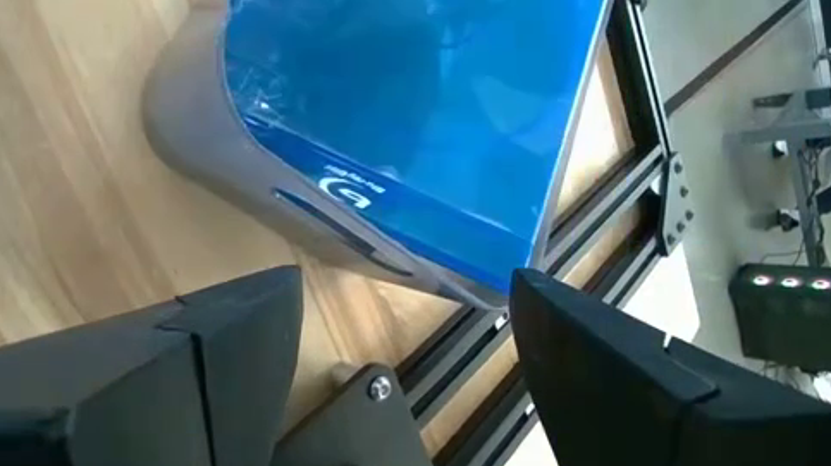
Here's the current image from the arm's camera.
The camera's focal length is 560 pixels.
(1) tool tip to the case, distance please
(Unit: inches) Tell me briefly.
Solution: About 4.4 in straight-line.
